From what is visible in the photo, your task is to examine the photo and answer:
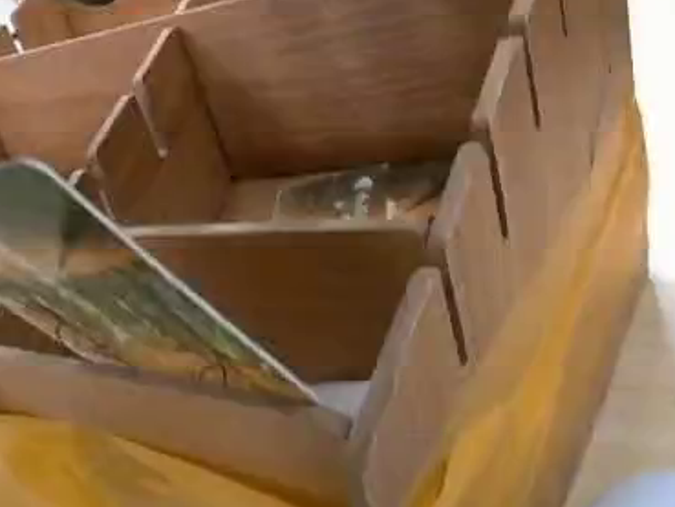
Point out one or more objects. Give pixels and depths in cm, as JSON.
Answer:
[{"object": "shiny card", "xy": [79, 275], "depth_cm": 10.4}]

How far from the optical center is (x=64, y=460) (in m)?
0.16

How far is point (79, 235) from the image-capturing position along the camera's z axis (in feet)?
0.30

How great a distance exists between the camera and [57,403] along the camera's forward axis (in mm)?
151

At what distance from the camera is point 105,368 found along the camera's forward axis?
0.14 m

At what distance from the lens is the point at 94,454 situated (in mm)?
152

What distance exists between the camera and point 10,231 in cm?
9.9

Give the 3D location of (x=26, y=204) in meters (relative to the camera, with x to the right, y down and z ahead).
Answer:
(-0.037, -0.006, 0.090)

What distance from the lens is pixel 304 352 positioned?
0.15 m

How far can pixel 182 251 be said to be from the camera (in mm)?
151

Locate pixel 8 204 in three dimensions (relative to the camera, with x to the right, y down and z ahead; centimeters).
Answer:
(-4.0, -0.6, 9.2)
